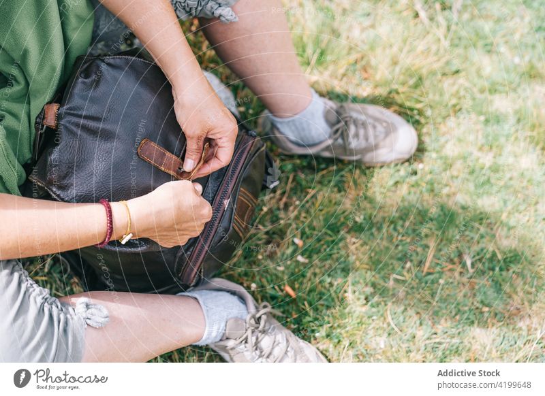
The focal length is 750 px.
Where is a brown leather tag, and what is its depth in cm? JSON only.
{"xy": [168, 160], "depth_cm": 104.5}
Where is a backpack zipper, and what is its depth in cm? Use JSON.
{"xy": [216, 215], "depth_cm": 109.3}
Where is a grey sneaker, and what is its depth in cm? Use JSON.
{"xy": [356, 135], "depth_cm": 127.7}
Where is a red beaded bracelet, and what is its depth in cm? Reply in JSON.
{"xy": [107, 223], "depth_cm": 101.6}
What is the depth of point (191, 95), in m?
1.048
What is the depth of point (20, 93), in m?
1.030
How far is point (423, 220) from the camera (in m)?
1.281
